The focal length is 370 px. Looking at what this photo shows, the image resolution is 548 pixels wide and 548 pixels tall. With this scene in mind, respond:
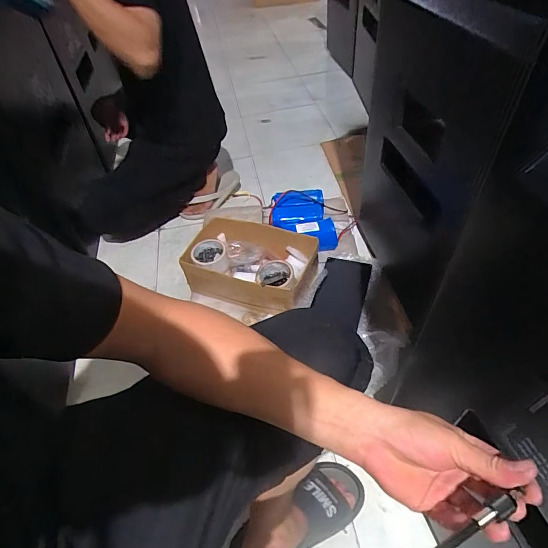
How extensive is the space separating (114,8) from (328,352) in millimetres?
785

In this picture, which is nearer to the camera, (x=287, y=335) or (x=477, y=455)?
(x=477, y=455)

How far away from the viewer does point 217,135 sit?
1145 millimetres

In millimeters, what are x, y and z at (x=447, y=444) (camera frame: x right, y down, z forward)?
(140, 137, 298)

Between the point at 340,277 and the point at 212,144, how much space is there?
0.604 m

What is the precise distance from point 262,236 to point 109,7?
1.887 ft

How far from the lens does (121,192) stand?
4.581ft

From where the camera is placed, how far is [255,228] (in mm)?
963

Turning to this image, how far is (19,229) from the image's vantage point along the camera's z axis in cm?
25.9

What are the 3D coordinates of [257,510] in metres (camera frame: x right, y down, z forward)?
(-0.026, 0.370, 0.577)

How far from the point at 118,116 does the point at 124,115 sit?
3.1cm

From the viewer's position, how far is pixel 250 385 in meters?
0.339

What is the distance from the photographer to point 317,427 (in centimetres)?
32.8

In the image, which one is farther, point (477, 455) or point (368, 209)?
point (368, 209)

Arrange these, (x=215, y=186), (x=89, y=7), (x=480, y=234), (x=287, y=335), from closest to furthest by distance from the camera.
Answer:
(x=287, y=335) < (x=480, y=234) < (x=89, y=7) < (x=215, y=186)

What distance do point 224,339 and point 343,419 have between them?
130mm

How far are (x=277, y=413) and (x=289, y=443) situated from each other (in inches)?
2.94

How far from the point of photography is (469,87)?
687mm

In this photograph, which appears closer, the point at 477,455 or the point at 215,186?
the point at 477,455

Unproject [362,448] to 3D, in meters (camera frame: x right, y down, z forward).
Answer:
(0.076, 0.149, 0.317)

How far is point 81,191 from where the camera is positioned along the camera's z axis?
1.352m

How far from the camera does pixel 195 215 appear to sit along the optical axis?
52.68 inches

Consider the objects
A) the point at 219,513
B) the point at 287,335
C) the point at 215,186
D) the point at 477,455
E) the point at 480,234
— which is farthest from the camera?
the point at 215,186
